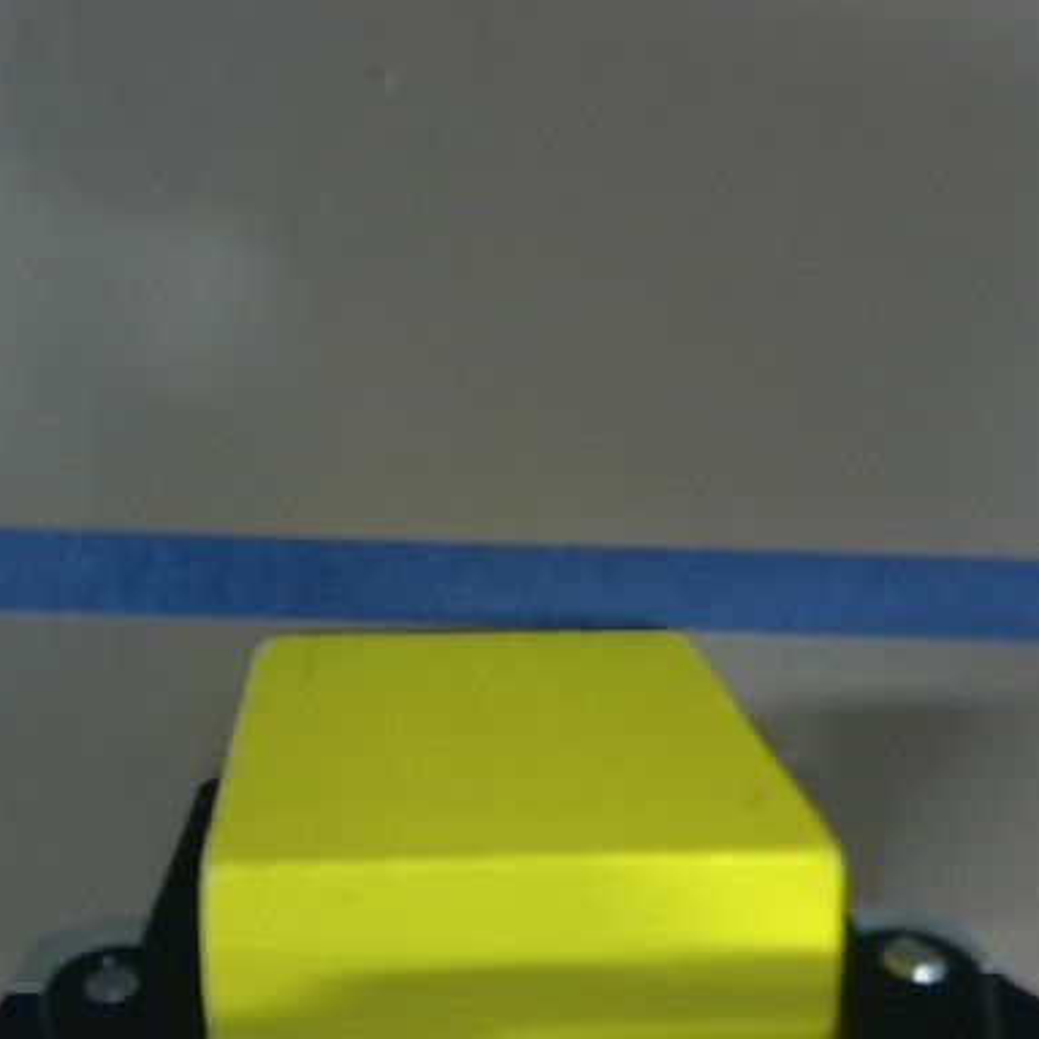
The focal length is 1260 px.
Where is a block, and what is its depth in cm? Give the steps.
Position in the image: (481, 834)
Endpoints: (210, 835), (828, 835)
Apparent span = 828 − 210 = 618 px
Actual span ≈ 5.1 cm
Distance from the camera = focal length × actual span ÷ apparent span = 1260 × 5.1 ÷ 618 = 10.4 cm
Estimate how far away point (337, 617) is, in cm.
14.7
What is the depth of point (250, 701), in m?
0.13
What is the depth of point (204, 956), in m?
0.10
